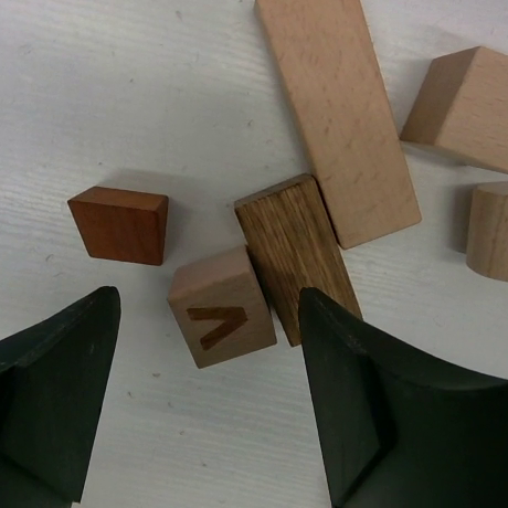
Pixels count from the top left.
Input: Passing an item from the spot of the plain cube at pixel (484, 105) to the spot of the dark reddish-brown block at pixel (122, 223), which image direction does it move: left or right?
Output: left
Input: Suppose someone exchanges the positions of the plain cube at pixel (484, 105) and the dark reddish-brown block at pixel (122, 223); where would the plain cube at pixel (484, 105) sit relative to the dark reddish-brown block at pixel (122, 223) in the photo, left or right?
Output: left
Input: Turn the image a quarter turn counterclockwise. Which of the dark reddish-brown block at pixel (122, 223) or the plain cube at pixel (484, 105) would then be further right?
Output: the dark reddish-brown block
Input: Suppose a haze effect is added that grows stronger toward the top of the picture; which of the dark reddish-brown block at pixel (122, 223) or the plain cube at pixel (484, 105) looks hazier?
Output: the plain cube
